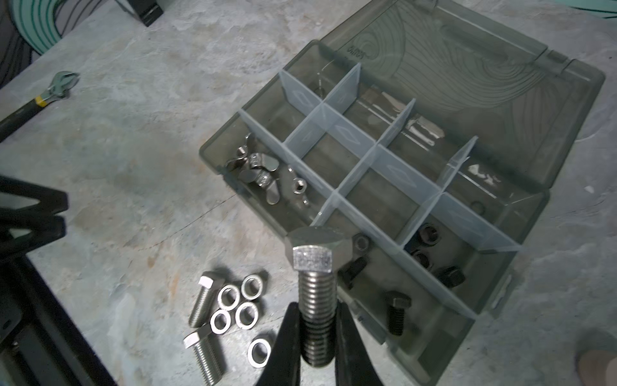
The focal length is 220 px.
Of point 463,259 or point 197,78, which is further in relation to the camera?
point 197,78

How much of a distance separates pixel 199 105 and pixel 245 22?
0.16 m

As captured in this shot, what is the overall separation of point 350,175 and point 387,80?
175 mm

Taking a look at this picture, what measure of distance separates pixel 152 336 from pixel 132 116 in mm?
287

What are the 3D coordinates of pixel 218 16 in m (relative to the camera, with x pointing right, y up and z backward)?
(-0.170, 0.280, -0.377)

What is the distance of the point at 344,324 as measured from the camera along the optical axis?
0.07 m

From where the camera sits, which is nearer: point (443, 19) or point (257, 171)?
point (257, 171)

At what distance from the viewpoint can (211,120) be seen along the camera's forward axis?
0.31 m

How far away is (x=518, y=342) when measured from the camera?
205 millimetres

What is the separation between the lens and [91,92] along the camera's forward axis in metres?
0.35

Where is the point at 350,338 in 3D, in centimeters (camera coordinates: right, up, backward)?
(1.1, -4.4, -6.9)

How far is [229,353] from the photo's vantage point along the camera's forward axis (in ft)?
0.74

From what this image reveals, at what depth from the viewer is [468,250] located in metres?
0.23

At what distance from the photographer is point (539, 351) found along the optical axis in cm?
20.2

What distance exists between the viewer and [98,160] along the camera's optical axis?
12.19 inches

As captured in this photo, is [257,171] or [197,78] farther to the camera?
[197,78]

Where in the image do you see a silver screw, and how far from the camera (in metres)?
(315, 267), 0.077 metres

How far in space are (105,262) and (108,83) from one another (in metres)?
0.27
